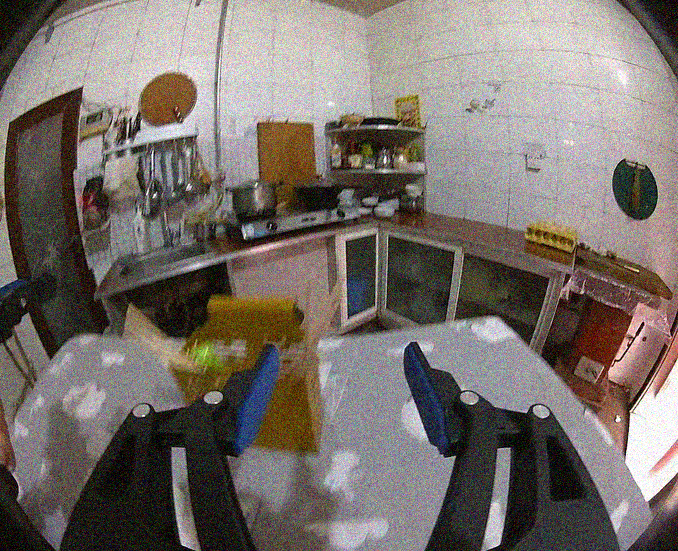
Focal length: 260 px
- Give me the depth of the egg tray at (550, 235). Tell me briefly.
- It's 3.2ft away.
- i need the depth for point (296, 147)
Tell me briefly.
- Depth: 5.4ft.
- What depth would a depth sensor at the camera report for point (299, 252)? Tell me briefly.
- Roughly 4.3ft from the viewpoint.
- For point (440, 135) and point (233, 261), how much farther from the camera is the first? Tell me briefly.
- by 1.6ft
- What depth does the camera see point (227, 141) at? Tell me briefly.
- Around 4.4ft.
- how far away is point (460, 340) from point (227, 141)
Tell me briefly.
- Roughly 5.3ft.
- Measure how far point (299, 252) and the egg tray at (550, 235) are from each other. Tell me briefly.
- That's roughly 4.3ft.
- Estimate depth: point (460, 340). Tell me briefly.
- Roughly 1.4ft from the viewpoint.
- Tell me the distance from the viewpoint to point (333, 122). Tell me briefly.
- Somewhere near 5.6ft.
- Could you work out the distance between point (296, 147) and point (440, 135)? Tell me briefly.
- Roughly 3.4ft.
